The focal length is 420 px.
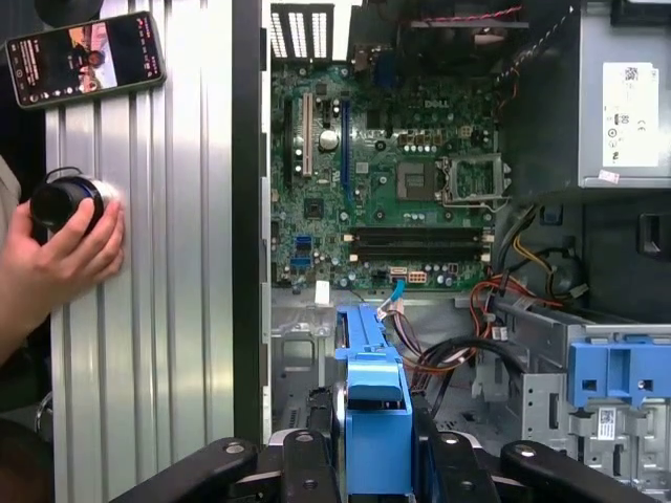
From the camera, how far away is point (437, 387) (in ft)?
1.54

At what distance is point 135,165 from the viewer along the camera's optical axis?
0.46m

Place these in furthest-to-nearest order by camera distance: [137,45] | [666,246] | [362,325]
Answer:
[137,45] > [666,246] > [362,325]

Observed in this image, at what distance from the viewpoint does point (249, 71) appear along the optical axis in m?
0.29

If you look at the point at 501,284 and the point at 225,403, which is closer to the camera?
the point at 501,284

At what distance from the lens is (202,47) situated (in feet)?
1.51

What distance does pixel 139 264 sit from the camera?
0.47 meters

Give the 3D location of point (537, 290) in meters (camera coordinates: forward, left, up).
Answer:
(0.467, -0.229, -0.038)

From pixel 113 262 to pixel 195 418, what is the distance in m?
0.20

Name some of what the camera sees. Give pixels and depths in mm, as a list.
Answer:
- phone [84,58]: 447 mm

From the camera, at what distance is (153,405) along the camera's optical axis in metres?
0.47

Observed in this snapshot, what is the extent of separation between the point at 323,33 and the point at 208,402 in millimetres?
407

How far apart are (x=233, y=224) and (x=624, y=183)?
0.30m

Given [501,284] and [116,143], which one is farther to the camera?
[116,143]

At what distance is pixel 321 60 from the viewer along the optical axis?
0.44 meters

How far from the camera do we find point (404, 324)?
0.46m

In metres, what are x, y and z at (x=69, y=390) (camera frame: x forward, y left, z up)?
(0.468, 0.303, -0.152)

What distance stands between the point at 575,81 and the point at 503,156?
132 millimetres
